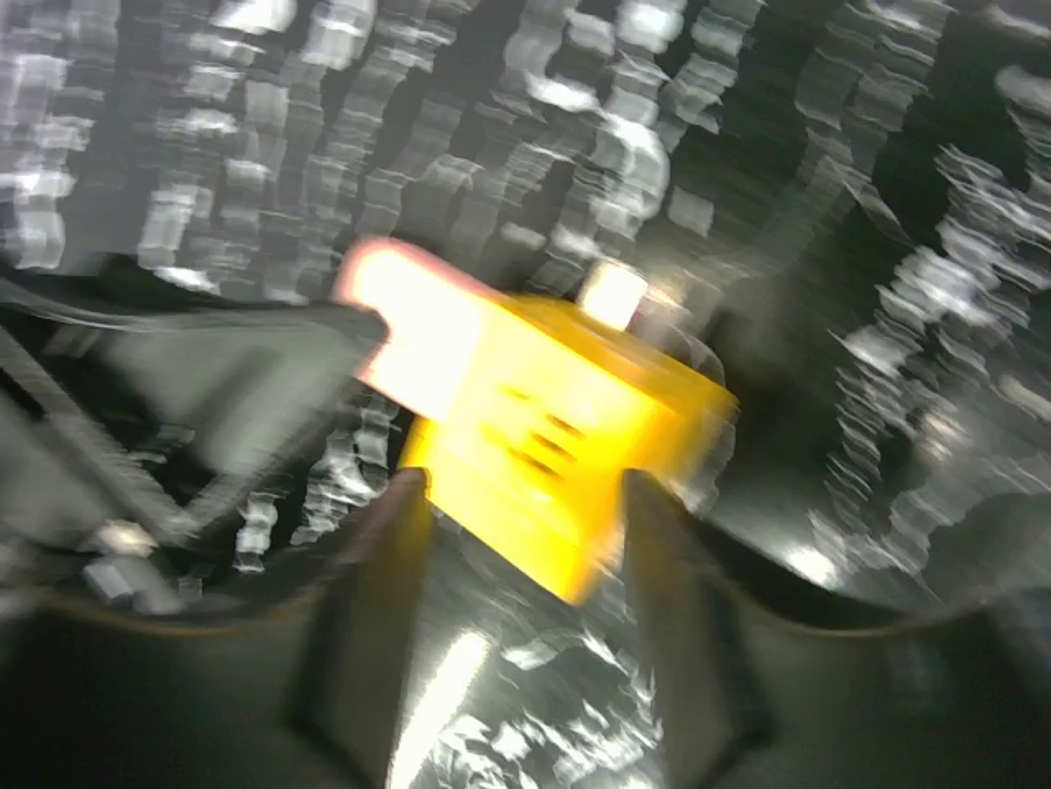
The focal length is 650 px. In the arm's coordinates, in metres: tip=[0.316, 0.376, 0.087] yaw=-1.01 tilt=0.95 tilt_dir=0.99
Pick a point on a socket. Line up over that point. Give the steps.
Socket: pixel (559, 431)
Where the gripper would land: (540, 480)
Error right in the image ≈ 0.005 m
Error up in the image ≈ 0.012 m
Image right, in the arm's axes = (cos(yaw), sin(yaw)) = (cos(-1.01), sin(-1.01)) = (0.532, -0.847)
Image up, in the arm's axes = (-sin(yaw), cos(yaw)) = (0.847, 0.532)
Move = error right × image right + error up × image up = 0.005 × (0.532, -0.847) + 0.012 × (0.847, 0.532) = (0.013, 0.002) m
Target = tip + move = (0.316, 0.376) + (0.013, 0.002) = (0.329, 0.378) m
Length of the move = √(0.013² + 0.002²) = 0.013 m
Lined up to begin with (within 0.02 m)? 0.013 < 0.02, so yes
